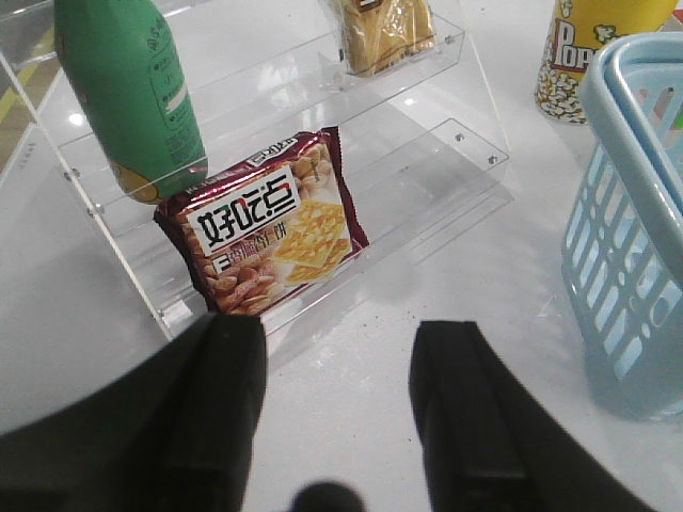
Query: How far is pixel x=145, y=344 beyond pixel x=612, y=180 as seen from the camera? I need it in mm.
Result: Pixel x=145, y=344 is more remote from the camera than pixel x=612, y=180 by 77 millimeters.
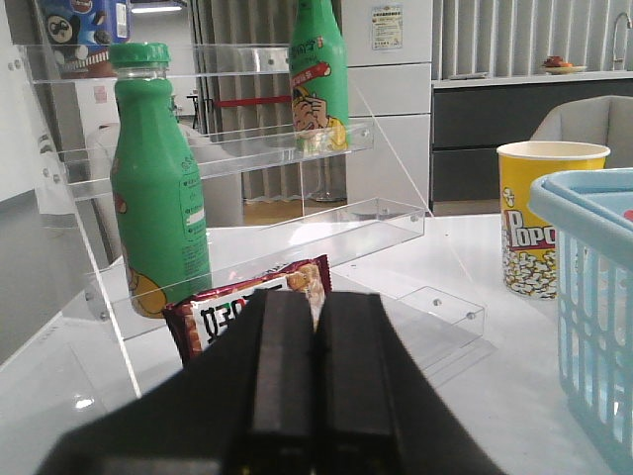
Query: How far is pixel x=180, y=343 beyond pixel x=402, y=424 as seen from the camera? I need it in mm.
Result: Pixel x=180, y=343 is more remote from the camera than pixel x=402, y=424 by 272 millimeters.
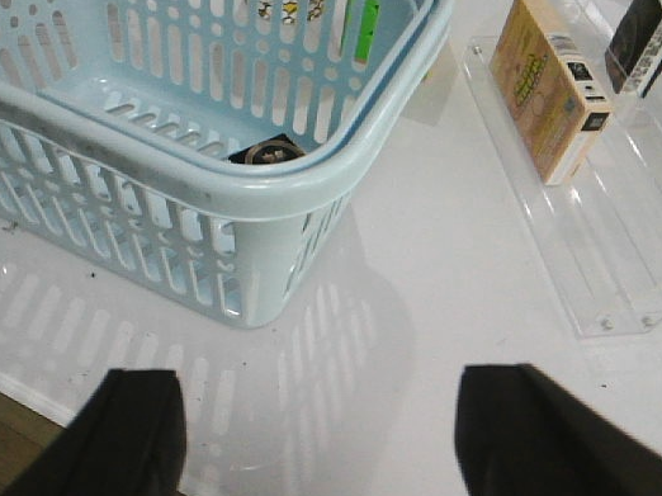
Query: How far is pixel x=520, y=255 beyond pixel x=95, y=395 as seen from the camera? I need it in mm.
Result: Pixel x=520, y=255 is more remote from the camera than pixel x=95, y=395 by 390 millimeters.
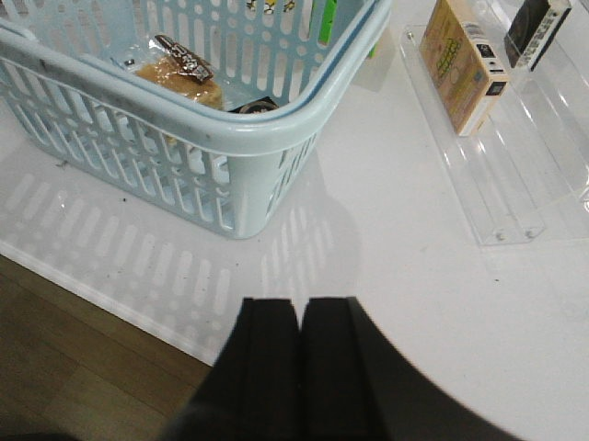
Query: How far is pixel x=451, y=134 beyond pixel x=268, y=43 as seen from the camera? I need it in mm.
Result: Pixel x=451, y=134 is more remote from the camera than pixel x=268, y=43 by 79 millimeters.
